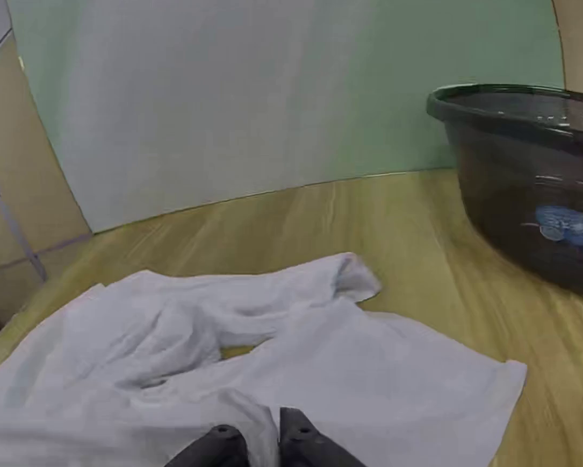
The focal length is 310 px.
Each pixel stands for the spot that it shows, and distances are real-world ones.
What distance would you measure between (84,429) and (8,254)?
1.19 m

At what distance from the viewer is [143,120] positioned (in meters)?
0.56

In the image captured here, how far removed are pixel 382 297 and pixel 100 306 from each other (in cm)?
31.8

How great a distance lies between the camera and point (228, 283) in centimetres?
28.8

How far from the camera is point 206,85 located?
0.52 meters

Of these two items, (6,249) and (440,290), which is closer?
(440,290)

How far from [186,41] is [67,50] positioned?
1.022 feet

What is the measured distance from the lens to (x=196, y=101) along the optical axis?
53.7 cm

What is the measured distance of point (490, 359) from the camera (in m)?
0.17

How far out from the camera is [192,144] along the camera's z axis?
1.904ft

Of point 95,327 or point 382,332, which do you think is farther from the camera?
point 95,327

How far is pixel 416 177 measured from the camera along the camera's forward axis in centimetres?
49.9

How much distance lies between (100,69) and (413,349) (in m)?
0.73

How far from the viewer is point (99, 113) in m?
0.56

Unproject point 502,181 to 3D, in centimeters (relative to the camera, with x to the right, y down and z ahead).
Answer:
(18.7, -5.3, 23.2)

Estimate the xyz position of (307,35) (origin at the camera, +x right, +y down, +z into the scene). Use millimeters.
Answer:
(31, -337, 455)

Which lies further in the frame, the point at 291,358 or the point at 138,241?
the point at 138,241

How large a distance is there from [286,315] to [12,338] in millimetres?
539

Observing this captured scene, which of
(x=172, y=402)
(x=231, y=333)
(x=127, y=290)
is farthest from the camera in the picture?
(x=127, y=290)

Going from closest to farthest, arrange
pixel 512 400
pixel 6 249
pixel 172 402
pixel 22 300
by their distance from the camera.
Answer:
pixel 512 400 < pixel 172 402 < pixel 6 249 < pixel 22 300

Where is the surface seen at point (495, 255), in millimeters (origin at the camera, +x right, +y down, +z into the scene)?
(215, 15, 278)

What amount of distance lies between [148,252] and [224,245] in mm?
169

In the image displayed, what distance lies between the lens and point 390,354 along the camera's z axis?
0.18m
